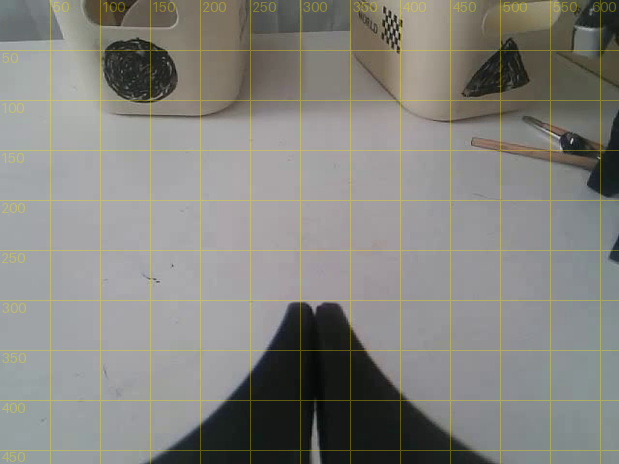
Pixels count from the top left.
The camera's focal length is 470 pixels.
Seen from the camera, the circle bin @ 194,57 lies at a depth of 0.44 meters.
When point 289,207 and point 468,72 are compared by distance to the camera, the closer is point 289,207.
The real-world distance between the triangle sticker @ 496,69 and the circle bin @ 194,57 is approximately 0.28 meters.
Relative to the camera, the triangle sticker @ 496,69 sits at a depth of 0.45 meters.
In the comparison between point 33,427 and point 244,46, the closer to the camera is point 33,427.
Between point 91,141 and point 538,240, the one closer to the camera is point 538,240.
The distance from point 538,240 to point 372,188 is 0.13 meters.
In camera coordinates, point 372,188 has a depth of 0.40 meters.
